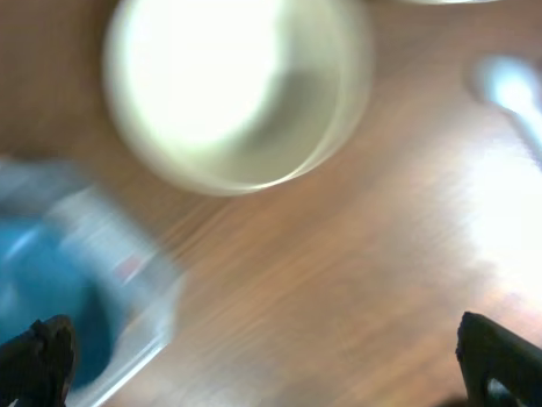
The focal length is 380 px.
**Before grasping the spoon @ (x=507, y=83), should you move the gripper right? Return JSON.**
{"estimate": true}

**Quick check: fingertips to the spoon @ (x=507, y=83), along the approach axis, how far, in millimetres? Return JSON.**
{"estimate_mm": 254}

